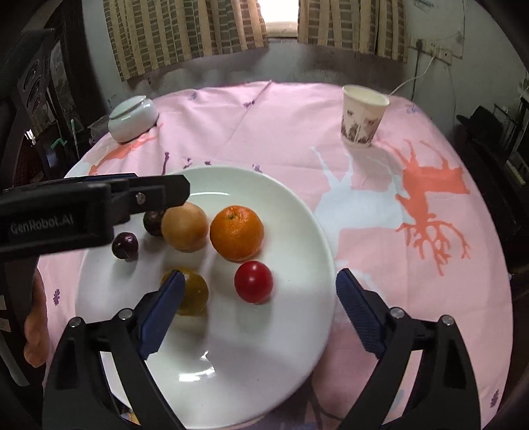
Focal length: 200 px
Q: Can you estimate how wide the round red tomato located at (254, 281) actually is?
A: 2.9 cm.
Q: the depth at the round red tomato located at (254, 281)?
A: 14.1 cm.
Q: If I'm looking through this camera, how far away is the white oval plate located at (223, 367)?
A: 12.4 cm.
